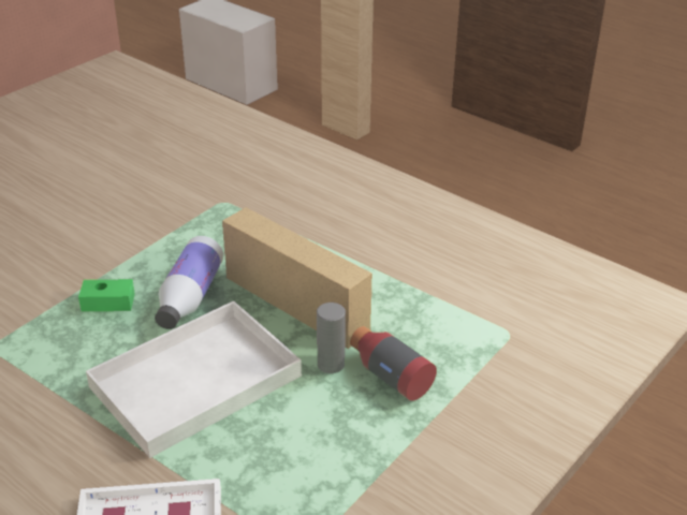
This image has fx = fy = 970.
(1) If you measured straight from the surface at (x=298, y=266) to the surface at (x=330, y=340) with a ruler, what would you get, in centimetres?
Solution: 11.4
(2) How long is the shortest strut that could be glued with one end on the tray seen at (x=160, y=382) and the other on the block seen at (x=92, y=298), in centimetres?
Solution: 9.6
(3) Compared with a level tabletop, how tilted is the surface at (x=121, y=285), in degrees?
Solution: 0
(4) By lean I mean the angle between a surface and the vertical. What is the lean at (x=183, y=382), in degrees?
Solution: 90
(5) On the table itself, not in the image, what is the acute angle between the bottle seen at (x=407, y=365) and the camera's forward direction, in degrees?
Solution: 43
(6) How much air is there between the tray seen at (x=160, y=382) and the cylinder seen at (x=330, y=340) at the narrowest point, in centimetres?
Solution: 2.4
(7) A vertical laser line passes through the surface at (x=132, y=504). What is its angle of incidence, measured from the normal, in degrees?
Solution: 0
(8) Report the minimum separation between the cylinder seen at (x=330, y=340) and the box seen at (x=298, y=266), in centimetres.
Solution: 1.9
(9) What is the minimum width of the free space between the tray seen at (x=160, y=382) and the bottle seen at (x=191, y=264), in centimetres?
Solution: 0.9
